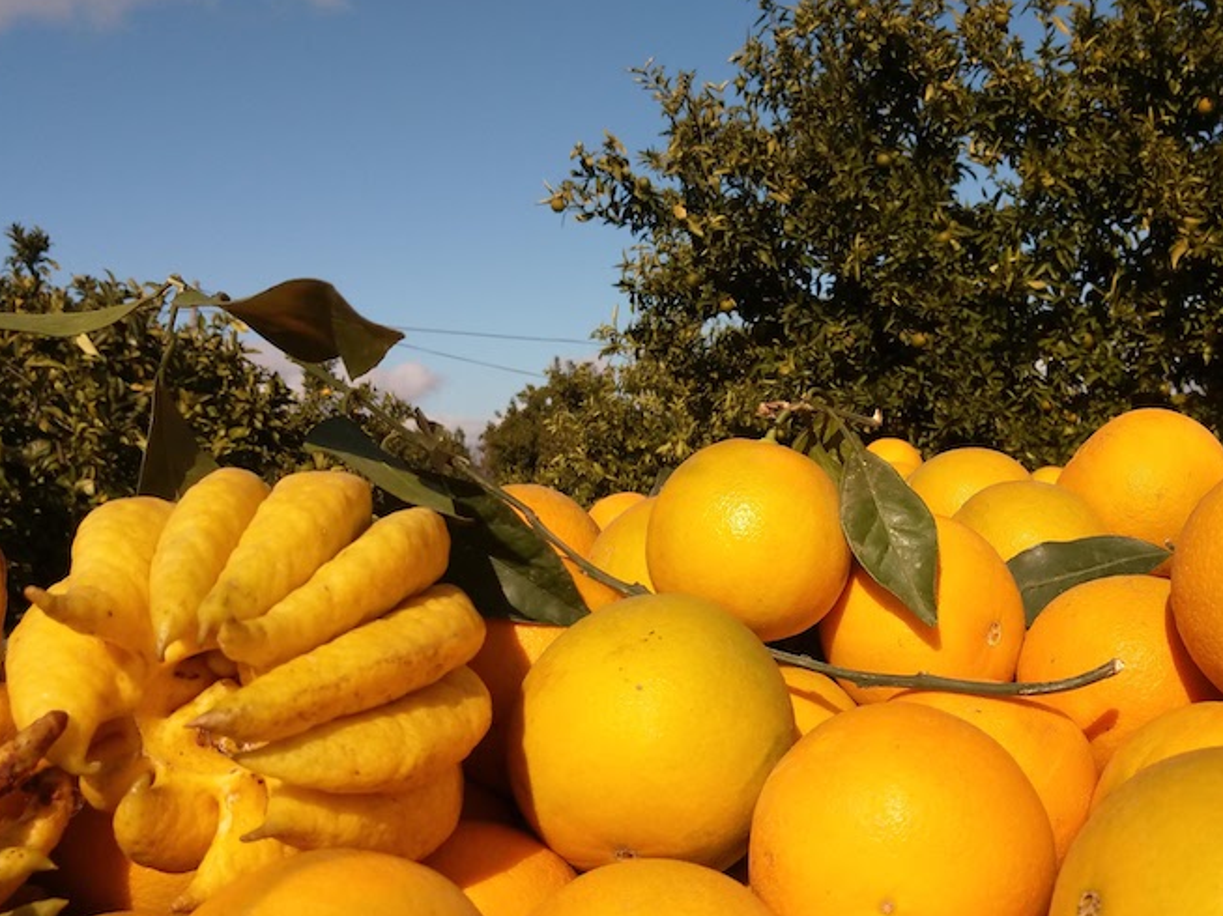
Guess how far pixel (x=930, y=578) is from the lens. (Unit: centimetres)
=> 39.3
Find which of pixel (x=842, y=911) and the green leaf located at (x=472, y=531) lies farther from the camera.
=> green leaf located at (x=472, y=531)
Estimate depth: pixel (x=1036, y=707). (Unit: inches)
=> 14.8
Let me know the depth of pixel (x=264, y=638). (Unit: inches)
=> 10.9
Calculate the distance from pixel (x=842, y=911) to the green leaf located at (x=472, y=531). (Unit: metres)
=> 0.155
